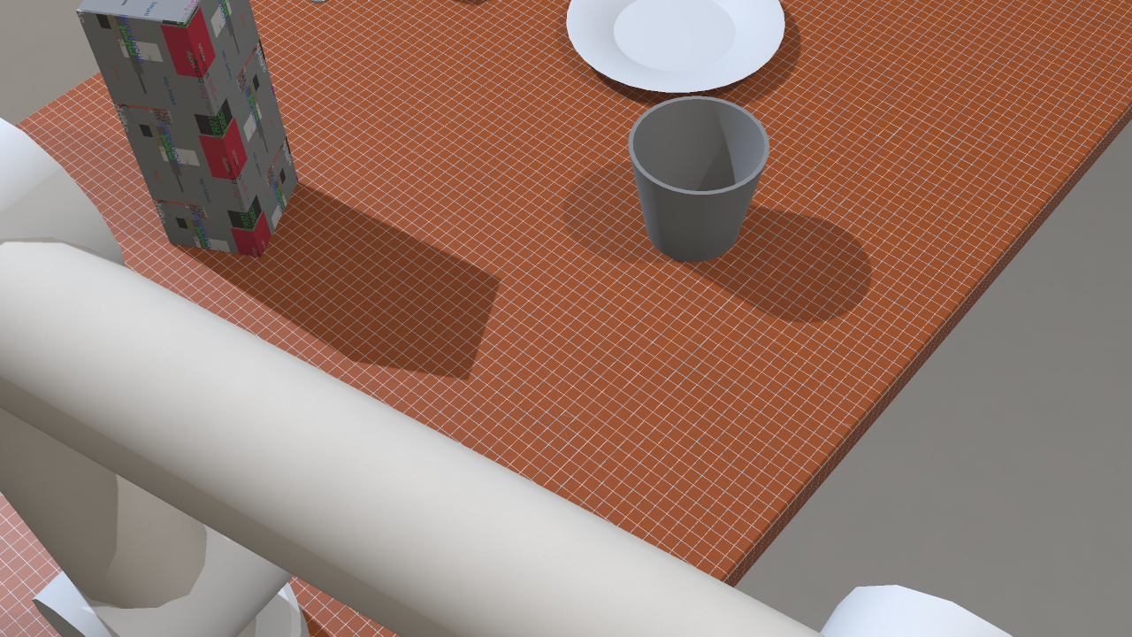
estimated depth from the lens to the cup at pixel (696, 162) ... 866 millimetres
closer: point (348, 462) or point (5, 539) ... point (348, 462)
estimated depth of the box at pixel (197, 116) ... 765 millimetres
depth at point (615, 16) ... 1003 millimetres
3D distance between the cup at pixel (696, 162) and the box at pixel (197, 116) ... 325 millimetres
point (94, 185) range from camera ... 910 millimetres
